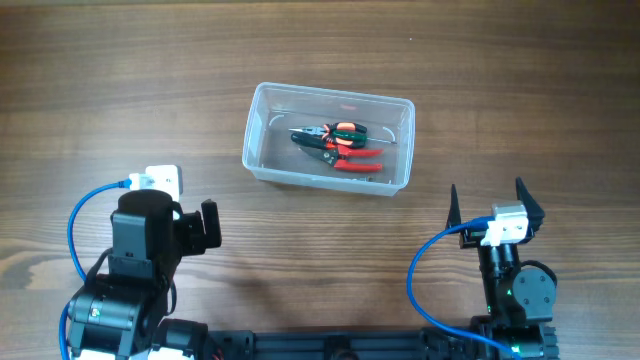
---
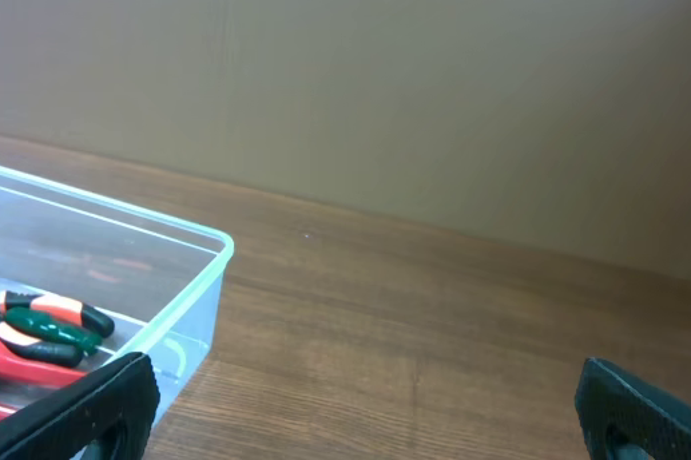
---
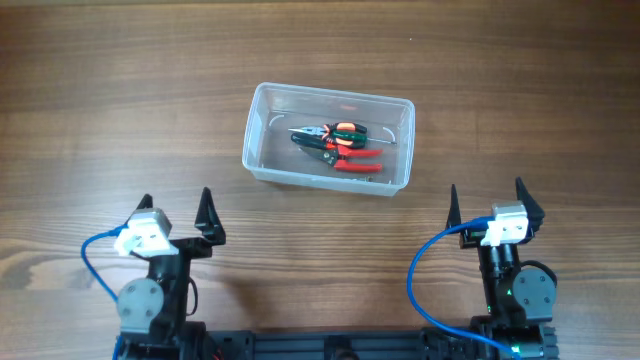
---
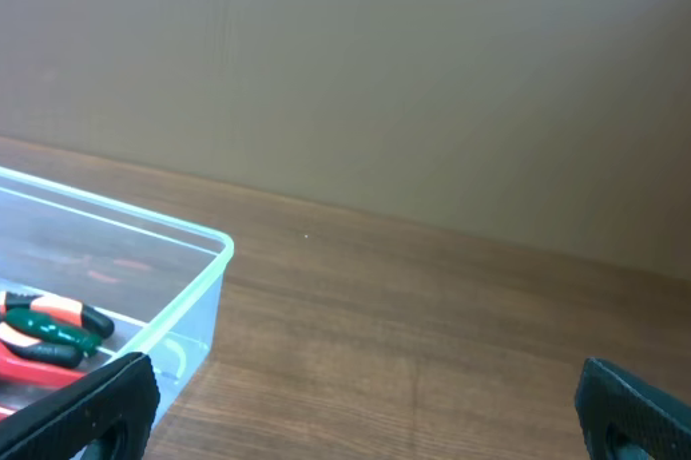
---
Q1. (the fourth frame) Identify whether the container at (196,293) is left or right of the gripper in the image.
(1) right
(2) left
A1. 2

